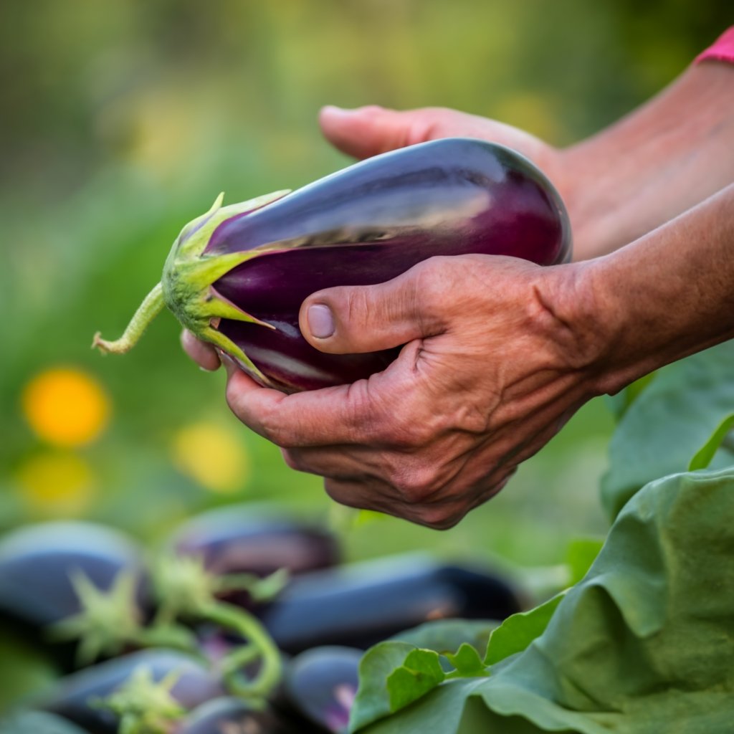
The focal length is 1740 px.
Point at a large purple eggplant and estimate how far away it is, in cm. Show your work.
Position in the image: (347, 248)
Edge pixels: (97, 343), (545, 178)
Span in pixels = √((545 − 97)² + (343 − 178)²) = 477 px
True span ≈ 18.5 cm
Depth = focal length × true span ÷ span in pixels = 1740 × 18.5 ÷ 477 = 67.5 cm
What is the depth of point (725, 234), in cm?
63.4
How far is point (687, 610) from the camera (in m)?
0.62
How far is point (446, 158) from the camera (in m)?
0.68
